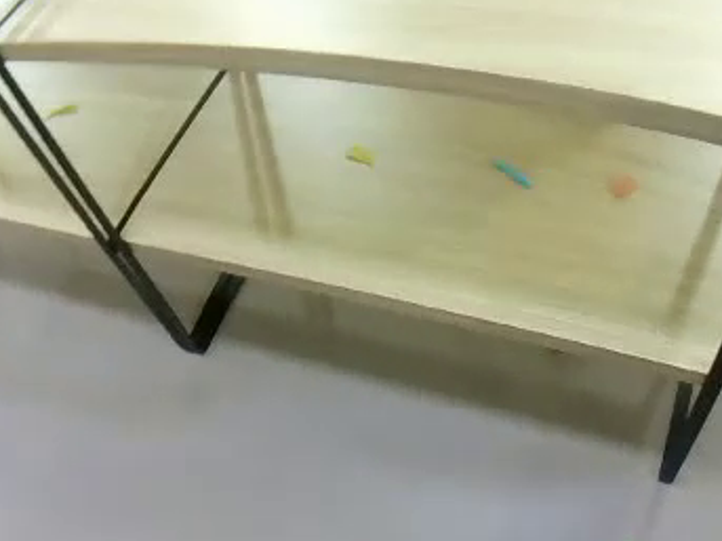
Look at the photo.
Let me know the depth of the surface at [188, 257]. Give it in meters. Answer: Around 0.500 m
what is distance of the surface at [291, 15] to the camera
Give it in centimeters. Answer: Around 32.4 cm
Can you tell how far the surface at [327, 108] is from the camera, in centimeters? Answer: Around 54.8 cm
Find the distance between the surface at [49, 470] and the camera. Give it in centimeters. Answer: Around 60.7 cm
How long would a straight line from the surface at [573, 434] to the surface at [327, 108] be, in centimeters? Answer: Around 30.0 cm
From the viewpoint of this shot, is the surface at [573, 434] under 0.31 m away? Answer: No
